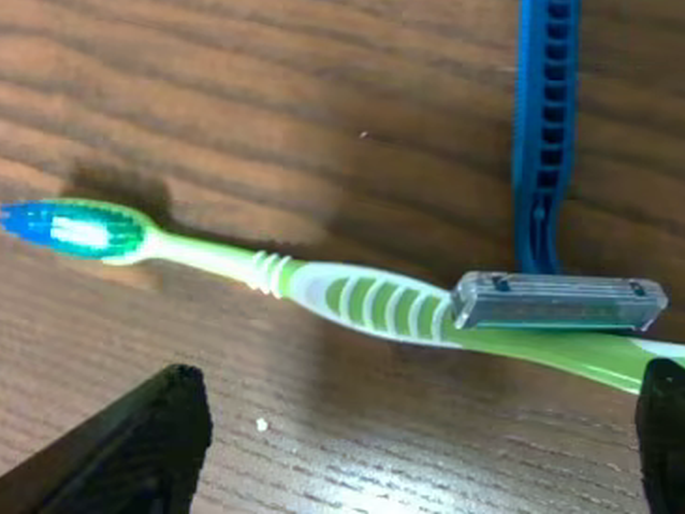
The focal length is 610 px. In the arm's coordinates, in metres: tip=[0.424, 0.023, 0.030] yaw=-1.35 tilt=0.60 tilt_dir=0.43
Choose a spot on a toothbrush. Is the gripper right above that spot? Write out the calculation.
Toothbrush: at (378, 301)
Where the gripper would land: (428, 355)
Gap right in the image ≈ -0.010 m
Gap up in the image ≈ 0.012 m
Image right, in the arm's axes = (cos(yaw), sin(yaw)) = (cos(-1.35), sin(-1.35)) = (0.219, -0.976)
Image up, in the arm's axes = (-sin(yaw), cos(yaw)) = (0.976, 0.219)
Move = gap right × image right + gap up × image up = -0.010 × (0.219, -0.976) + 0.012 × (0.976, 0.219) = (0.010, 0.012) m
New position = tip + move = (0.424, 0.023) + (0.010, 0.012) = (0.434, 0.035) m
Length of the move = √(0.010² + 0.012²) = 0.016 m
Lined up (within 0.02 m)? 0.016 < 0.02, so yes
